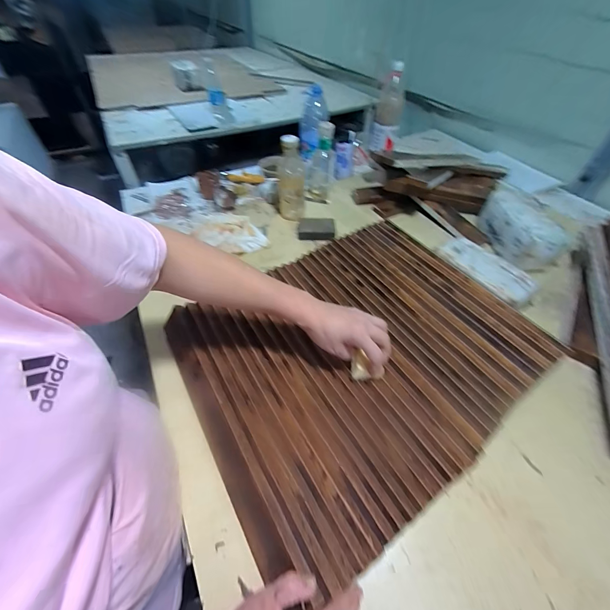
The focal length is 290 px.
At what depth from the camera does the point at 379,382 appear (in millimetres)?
447

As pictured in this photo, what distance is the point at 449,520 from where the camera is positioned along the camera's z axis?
0.382 meters

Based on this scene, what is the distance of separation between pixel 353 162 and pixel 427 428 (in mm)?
963

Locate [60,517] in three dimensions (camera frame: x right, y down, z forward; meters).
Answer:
(-0.158, 0.137, 0.185)

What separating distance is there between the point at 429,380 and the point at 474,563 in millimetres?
225

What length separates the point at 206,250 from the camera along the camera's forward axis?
14.05 inches

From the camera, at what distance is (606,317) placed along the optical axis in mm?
539

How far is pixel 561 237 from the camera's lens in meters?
0.640

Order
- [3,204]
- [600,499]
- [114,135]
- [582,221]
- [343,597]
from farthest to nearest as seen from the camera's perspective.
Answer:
[114,135] > [582,221] > [600,499] > [343,597] > [3,204]

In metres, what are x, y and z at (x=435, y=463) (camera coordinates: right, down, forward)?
(0.171, 0.207, 0.375)

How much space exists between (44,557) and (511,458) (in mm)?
534

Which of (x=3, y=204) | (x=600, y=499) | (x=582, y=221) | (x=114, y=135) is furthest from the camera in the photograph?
(x=114, y=135)

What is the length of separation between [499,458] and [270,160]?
1077mm

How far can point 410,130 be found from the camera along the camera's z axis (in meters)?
1.331

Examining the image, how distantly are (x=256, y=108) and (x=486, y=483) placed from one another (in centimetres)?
178.0

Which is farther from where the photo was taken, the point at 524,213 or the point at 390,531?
the point at 524,213

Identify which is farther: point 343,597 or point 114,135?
point 114,135

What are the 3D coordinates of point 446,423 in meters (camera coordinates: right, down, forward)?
(0.202, 0.170, 0.411)

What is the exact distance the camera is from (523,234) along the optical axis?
66.0cm

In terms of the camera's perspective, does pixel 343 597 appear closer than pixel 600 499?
Yes

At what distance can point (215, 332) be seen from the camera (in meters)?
0.499

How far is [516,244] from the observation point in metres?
0.674

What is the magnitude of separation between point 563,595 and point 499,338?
1.097ft
